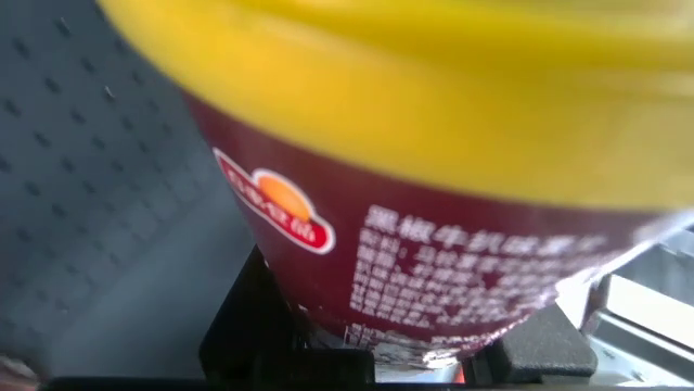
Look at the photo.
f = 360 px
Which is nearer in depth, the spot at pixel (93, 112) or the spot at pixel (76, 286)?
The spot at pixel (93, 112)
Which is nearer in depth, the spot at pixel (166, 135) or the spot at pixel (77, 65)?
The spot at pixel (77, 65)
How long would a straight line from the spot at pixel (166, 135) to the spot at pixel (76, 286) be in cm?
14.4 cm
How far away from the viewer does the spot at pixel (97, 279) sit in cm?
30.4 cm
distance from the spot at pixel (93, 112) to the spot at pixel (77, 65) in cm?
3.3 cm
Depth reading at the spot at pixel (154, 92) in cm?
28.0 cm
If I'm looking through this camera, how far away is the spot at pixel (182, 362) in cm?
27.5 cm
